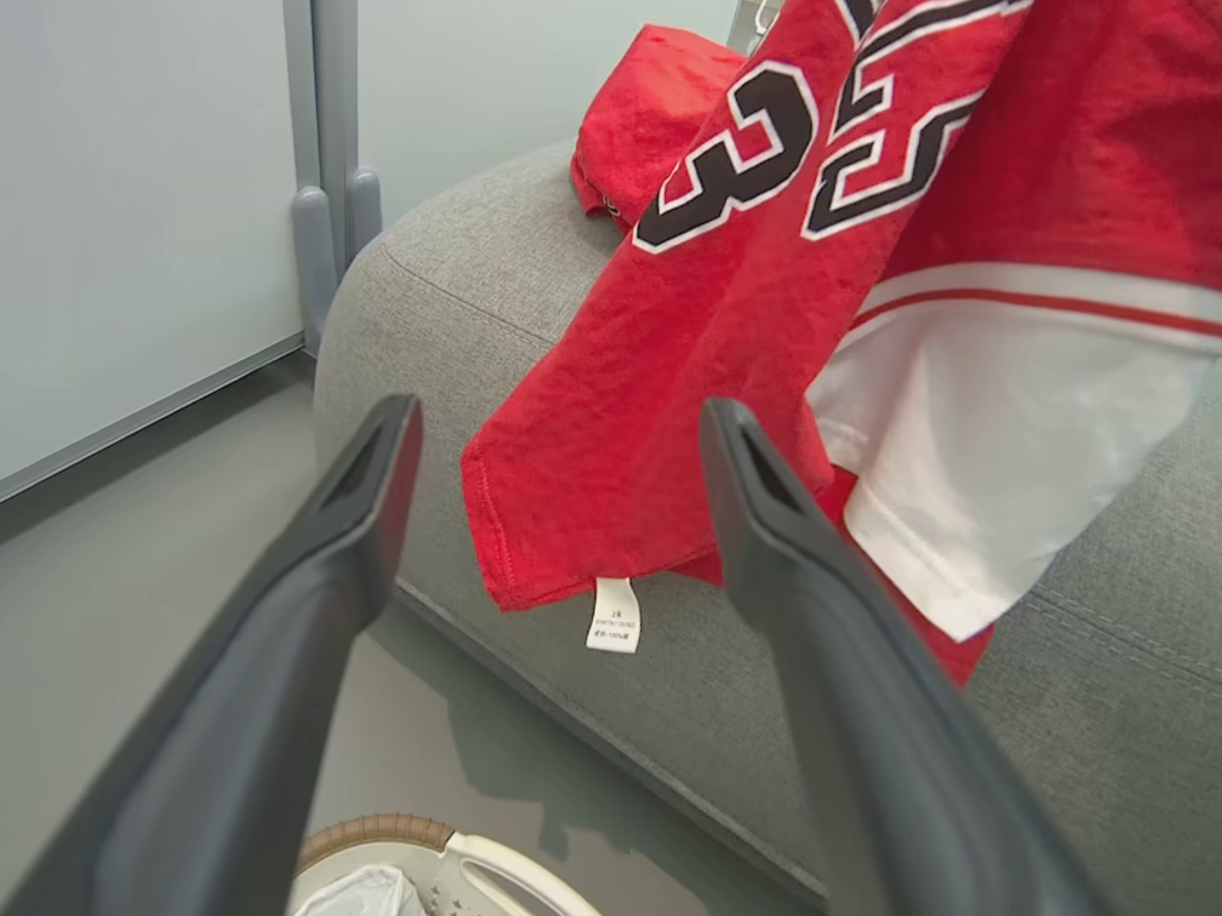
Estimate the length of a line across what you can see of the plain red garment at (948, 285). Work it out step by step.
Actual size ≈ 16.2 cm
Opposite edges: (708, 116), (1163, 436)
Apparent size = √((1163 - 708)² + (436 - 116)²) = 556 px
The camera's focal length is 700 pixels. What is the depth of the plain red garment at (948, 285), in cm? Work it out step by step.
Depth = focal length × actual size / apparent size = 700 × 16.2 / 556 = 20.4 cm
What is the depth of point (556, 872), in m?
0.442
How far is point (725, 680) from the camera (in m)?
0.327
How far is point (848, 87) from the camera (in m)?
0.196
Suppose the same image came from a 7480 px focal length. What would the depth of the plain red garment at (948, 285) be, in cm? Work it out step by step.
Depth = focal length × actual size / apparent size = 7480 × 16.2 / 556 = 217.9 cm
